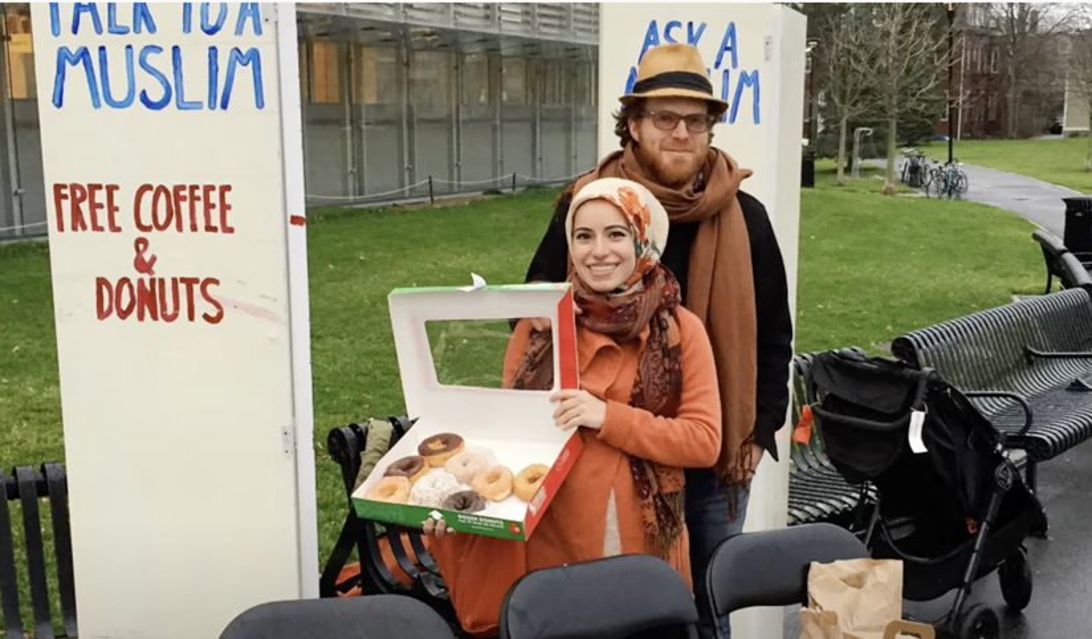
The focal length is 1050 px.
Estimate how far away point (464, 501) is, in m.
2.266
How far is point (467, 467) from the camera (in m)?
2.376
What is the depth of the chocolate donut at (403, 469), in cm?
241.0
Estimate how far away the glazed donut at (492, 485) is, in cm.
232.0
